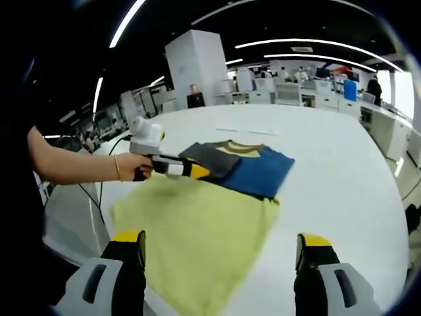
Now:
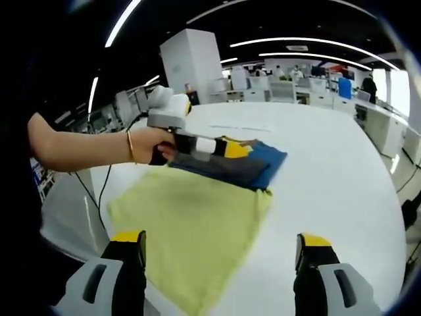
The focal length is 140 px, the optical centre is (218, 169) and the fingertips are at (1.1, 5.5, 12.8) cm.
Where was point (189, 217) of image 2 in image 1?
[191, 225]
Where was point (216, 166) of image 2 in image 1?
[221, 172]
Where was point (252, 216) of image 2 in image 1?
[259, 225]
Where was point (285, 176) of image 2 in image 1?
[293, 182]
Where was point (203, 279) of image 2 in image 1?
[206, 287]
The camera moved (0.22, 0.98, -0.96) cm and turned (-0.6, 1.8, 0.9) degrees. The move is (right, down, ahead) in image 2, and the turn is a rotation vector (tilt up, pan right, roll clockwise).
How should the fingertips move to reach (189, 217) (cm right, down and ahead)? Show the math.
In image 1: (191, 225)
Lens distortion: small
With the camera's turn undone = (191, 225) rotated by (0.6, -1.8, -0.9) degrees = (187, 224)
Shift in y = 224 - 217 = 7 px, too small to triangulate
Depth by eye ≈ 23.6 cm
Right of the camera ≈ -5.2 cm
Down from the camera ≈ 8.6 cm
Offset = (right, down, depth) - fingertips = (-5.2, 8.6, 23.6) - (1.1, 5.5, 12.8) = (-6.3, 3.1, 10.8) cm
Is that point where the fingertips would close? no
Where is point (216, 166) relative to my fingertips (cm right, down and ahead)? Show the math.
In image 1: (221, 172)
Lens distortion: small
With the camera's turn undone = (221, 172) rotated by (0.6, -1.8, -0.9) degrees = (217, 171)
Shift in y = 171 - 166 = 5 px, too small to triangulate
Depth by eye ≈ 34.4 cm
Right of the camera = (x - centre x) × depth / focal length = (216 - 218) × 34.4 / 140 = -0.5 cm
Down from the camera = (y - centre y) × depth / focal length = (166 - 169) × 34.4 / 140 = -0.7 cm
Offset = (right, down, depth) - fingertips = (-0.5, -0.7, 34.4) - (1.1, 5.5, 12.8) = (-1.6, -6.2, 21.6) cm
Is that point where the fingertips would close? no
